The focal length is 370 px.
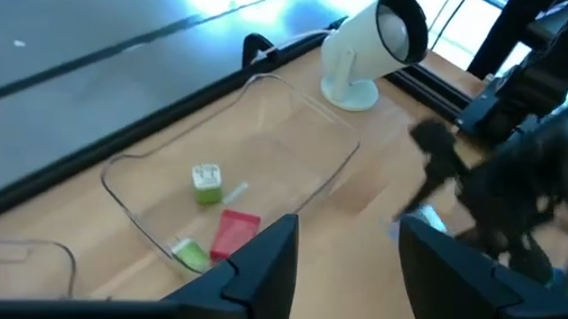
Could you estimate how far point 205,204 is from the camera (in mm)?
480

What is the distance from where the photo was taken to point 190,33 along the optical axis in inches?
82.84

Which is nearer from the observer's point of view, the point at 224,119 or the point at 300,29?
the point at 224,119

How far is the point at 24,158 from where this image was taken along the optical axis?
146.6 centimetres

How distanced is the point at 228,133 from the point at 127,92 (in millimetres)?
1377

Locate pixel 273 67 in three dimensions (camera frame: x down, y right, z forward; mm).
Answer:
(-165, -16, 665)

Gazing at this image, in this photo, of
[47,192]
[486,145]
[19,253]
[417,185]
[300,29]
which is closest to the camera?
[19,253]

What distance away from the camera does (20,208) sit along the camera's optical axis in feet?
1.468

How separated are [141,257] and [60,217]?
11.0cm

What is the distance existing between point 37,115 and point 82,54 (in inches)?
16.77

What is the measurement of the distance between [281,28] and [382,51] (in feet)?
6.207

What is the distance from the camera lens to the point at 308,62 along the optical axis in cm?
69.5

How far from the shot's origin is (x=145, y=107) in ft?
5.621

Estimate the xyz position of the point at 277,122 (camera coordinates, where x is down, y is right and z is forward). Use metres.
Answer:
(-0.058, -0.009, 0.589)

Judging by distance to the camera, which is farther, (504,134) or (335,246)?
(504,134)

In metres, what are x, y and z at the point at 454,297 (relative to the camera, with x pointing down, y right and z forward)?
(0.027, 0.034, 0.069)

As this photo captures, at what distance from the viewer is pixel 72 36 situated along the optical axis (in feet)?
6.372

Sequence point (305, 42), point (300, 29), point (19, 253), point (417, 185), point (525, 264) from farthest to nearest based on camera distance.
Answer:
point (300, 29), point (305, 42), point (417, 185), point (19, 253), point (525, 264)

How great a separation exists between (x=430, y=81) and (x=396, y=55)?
0.633 feet

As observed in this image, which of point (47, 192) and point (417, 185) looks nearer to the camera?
point (47, 192)

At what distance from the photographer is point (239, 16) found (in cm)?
228.2

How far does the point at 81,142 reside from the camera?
1548 mm

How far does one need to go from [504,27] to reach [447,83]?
0.362 metres
